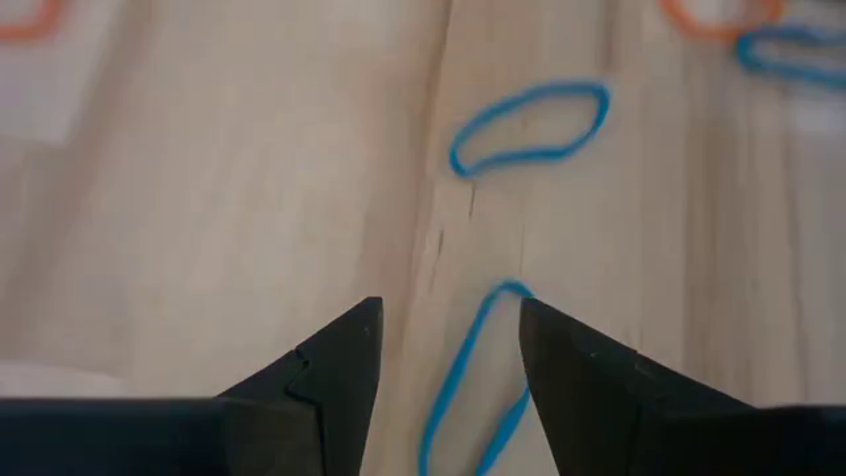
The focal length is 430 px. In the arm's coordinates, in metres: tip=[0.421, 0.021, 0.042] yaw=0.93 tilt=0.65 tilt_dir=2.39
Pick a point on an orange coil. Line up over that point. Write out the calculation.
Orange coil: at (694, 28)
Going straight down, the gripper lands at: (437, 329)
Offset right in the image ≈ 0.128 m
Offset up in the image ≈ 0.145 m
Image right, in the arm's axes = (cos(yaw), sin(yaw)) = (cos(0.93), sin(0.93)) = (0.598, 0.802)
Image up, in the arm's axes = (-sin(yaw), cos(yaw)) = (-0.802, 0.598)
Move = offset right × image right + offset up × image up = 0.128 × (0.598, 0.802) + 0.145 × (-0.802, 0.598) = (-0.040, 0.189) m
Target = tip + move = (0.421, 0.021) + (-0.040, 0.189) = (0.381, 0.210) m
Distance to move = √((-0.040)² + 0.189²) = 0.193 m
Already lined up (within 0.02 m)? 0.193 ≥ 0.02, so no
